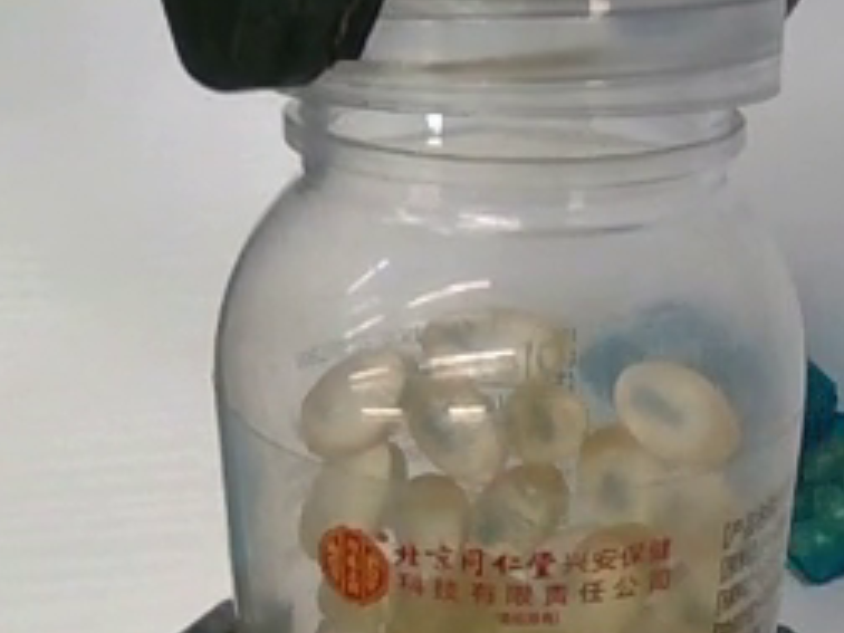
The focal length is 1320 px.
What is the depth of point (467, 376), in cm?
9.4
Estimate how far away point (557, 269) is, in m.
0.09
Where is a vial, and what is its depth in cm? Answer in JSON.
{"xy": [510, 346], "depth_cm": 9.4}
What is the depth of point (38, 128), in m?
0.36
